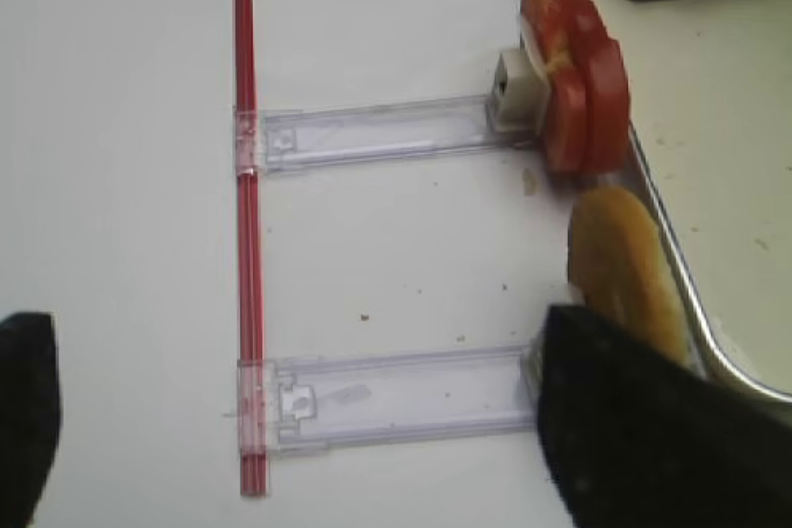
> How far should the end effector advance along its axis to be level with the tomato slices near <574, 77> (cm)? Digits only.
21.0
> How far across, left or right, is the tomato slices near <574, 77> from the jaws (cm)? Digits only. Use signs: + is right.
11.6
